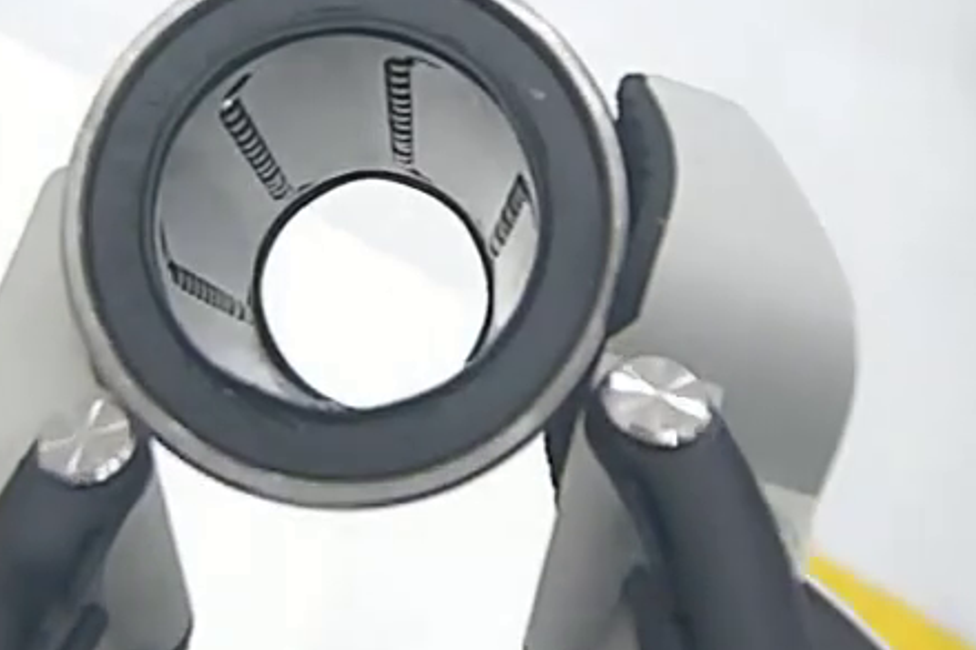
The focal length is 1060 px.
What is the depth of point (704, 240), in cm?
9.1
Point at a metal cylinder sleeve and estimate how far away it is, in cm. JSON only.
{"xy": [305, 76], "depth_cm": 10.4}
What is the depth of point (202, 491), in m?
0.395
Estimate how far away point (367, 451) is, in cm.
8.9
